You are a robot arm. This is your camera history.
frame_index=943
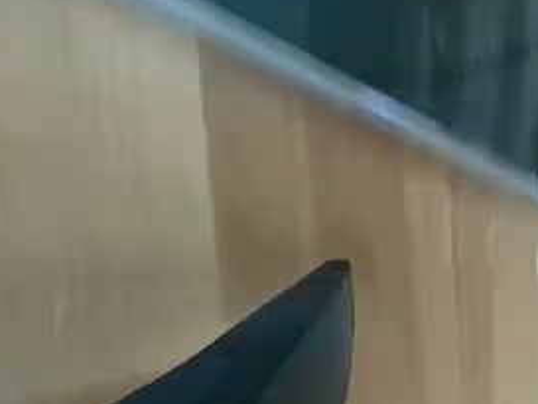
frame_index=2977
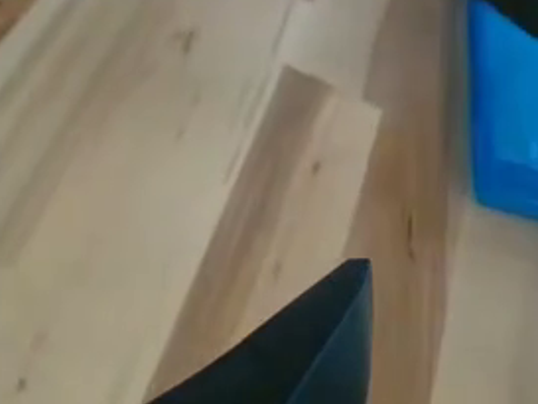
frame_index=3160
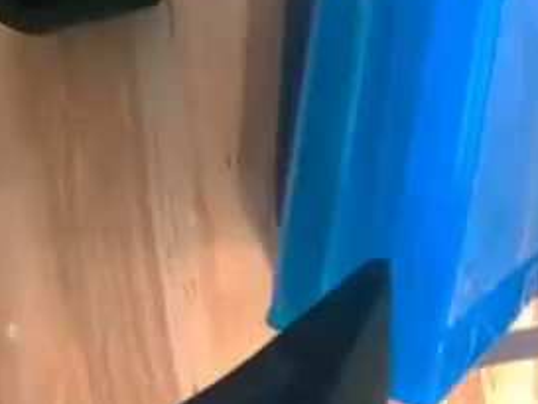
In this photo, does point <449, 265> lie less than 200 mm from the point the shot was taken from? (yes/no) yes
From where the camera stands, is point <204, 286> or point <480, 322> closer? point <480, 322>
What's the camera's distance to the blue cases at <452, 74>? about 101 mm
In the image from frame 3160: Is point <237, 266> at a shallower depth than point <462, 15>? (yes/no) no
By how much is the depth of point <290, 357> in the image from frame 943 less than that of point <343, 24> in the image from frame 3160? 38 mm
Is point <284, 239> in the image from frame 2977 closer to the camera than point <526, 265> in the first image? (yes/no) no
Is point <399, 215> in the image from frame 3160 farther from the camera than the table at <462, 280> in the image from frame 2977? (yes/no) no
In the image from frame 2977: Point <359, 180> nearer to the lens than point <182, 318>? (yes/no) no
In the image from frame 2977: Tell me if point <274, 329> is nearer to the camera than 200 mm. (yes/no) yes
